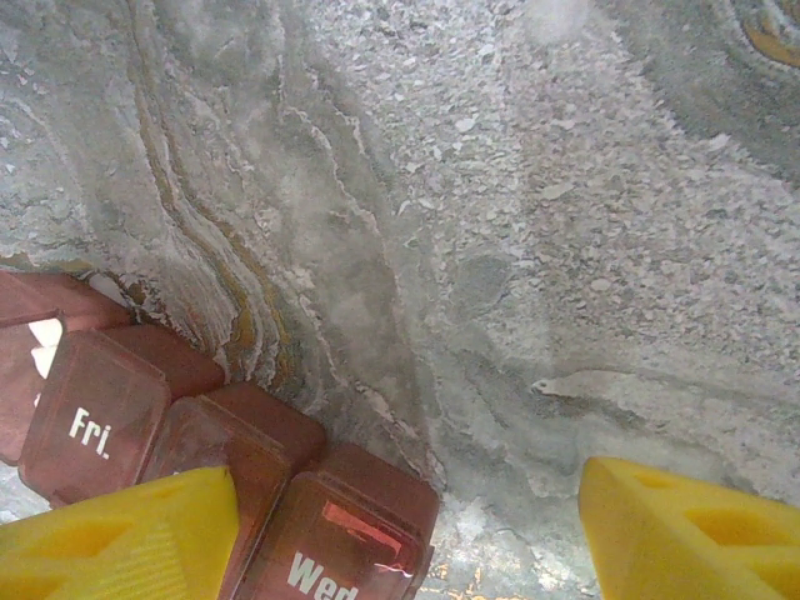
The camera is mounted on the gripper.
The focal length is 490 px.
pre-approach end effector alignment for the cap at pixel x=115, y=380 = Left by 59 mm; up by 15 mm.
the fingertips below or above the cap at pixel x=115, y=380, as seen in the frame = Below.
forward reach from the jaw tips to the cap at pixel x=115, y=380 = 13 mm.
